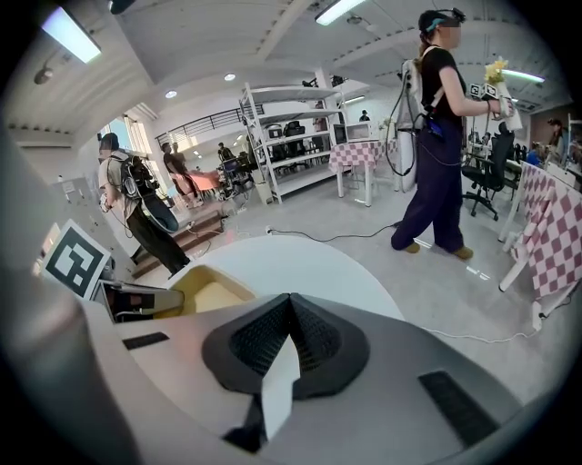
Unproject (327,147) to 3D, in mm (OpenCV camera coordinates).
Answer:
(950, -2203, 3262)

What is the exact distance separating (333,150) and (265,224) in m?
1.330

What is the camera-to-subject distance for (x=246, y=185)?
9.887 ft

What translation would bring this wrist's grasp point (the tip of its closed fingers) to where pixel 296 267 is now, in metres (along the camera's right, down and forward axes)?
(0.014, 0.012, 0.128)

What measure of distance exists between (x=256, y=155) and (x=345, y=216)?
1896 millimetres

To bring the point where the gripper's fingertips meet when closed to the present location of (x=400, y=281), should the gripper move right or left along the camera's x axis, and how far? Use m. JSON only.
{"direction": "right", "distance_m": 0.703}

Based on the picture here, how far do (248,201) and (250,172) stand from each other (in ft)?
2.360

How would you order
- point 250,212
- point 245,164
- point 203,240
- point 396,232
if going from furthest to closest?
point 245,164, point 250,212, point 203,240, point 396,232

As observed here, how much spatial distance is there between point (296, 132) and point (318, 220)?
2143 mm

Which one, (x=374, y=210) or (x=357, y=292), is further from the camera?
(x=374, y=210)

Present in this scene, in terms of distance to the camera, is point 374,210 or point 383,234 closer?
point 383,234

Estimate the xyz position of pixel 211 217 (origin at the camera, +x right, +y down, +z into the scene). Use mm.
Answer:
(-1313, -208, 2042)

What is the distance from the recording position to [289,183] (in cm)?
248.8

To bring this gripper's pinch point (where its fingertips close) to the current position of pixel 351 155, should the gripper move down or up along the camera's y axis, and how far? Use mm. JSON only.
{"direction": "up", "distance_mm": 923}

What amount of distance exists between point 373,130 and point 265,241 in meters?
1.850

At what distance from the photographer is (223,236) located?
1785 mm

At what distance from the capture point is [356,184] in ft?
7.412

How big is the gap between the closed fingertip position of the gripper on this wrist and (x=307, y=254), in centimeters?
14.7

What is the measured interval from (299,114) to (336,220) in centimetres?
200.2

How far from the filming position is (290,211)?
1.954 metres

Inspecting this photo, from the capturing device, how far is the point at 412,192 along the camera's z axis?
1626 mm

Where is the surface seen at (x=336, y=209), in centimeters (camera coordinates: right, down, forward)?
(56.4, -26.9, 170.2)

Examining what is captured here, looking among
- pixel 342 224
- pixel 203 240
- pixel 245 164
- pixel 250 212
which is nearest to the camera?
pixel 342 224

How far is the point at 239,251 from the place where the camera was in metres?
0.325

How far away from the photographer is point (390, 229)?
114.2cm

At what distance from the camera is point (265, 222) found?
1.818 meters

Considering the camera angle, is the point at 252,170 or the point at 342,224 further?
the point at 252,170
